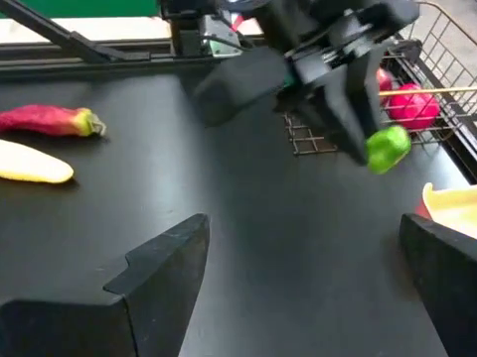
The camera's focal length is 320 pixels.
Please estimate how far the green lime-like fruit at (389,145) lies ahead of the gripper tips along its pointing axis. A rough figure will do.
Roughly 0.12 m.
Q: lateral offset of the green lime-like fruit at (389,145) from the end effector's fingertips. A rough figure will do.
My estimate is 0.06 m right.
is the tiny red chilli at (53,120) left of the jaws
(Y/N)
Y
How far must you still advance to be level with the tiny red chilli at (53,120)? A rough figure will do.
0.30 m ahead.
